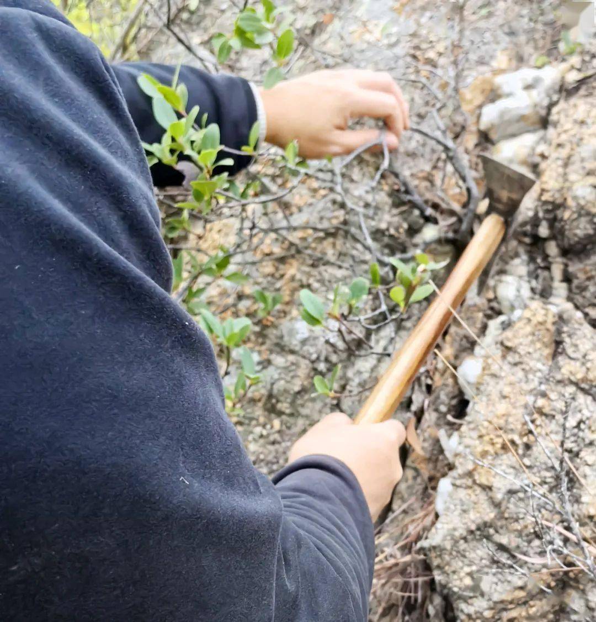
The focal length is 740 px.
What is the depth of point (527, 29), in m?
1.092
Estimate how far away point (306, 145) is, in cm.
93.9
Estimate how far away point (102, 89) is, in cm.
52.5
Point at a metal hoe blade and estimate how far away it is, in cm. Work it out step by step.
Position in the image: (503, 200)
Endpoints: (482, 290), (507, 166)
Span in the image = √((507 − 482)² + (290 − 166)²) = 126 px
Real span ≈ 15.6 cm
Depth = focal length × real span ÷ span in the image = 740 × 15.6 ÷ 126 = 91.6 cm
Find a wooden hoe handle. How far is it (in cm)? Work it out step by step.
Position in the image: (431, 324)
Endpoints: (366, 423), (500, 217)
Span in the image = √((500 − 366)² + (423 − 217)²) = 246 px
Real span ≈ 28.8 cm
Depth = focal length × real span ÷ span in the image = 740 × 28.8 ÷ 246 = 86.6 cm
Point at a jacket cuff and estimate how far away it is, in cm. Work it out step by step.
Position in the image: (344, 494)
Endpoints: (304, 457), (373, 568)
Span in the image = √((373 − 304)² + (568 − 457)²) = 131 px
Real span ≈ 12.3 cm
Depth = focal length × real span ÷ span in the image = 740 × 12.3 ÷ 131 = 69.5 cm
